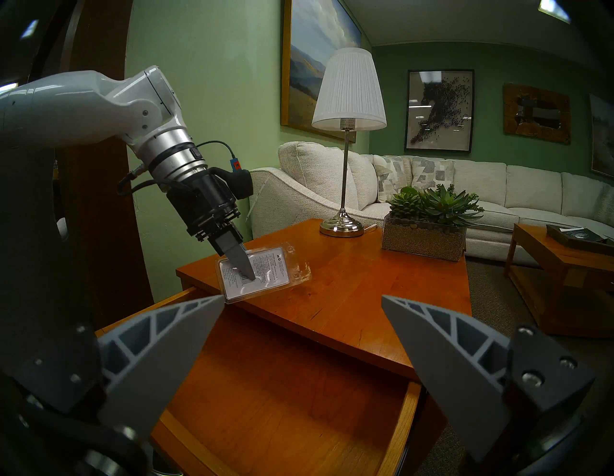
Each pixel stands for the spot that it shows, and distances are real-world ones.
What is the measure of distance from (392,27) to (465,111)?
4.330 feet

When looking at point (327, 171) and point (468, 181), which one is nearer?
point (327, 171)

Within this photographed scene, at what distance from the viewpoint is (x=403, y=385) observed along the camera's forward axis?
1.095 ft

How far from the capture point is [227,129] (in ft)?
3.323

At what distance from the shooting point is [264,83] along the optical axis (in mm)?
1156

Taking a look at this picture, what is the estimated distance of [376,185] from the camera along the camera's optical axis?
2061 mm

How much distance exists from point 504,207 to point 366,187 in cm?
146.4

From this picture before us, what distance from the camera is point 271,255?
1.184 ft

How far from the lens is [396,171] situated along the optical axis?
2.172 m

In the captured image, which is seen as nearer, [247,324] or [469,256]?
[247,324]

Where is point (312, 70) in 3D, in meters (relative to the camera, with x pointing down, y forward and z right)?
(-1.109, 1.458, 0.061)

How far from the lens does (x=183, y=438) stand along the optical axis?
0.188m

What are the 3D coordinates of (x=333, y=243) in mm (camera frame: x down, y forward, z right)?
(23, 679, 89)

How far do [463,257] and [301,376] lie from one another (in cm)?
50.6

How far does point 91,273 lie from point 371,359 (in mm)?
778

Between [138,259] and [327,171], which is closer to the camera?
[138,259]

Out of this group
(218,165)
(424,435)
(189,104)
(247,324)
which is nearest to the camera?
(424,435)

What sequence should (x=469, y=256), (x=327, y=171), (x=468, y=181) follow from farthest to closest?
(x=468, y=181) > (x=469, y=256) > (x=327, y=171)

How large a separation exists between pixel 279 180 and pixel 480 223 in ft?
6.160

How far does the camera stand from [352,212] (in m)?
0.977

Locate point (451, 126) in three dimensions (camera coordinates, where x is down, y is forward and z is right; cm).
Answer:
(-135.7, 262.1, 183.4)

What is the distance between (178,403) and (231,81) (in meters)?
1.166

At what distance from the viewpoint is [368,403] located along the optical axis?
309 mm
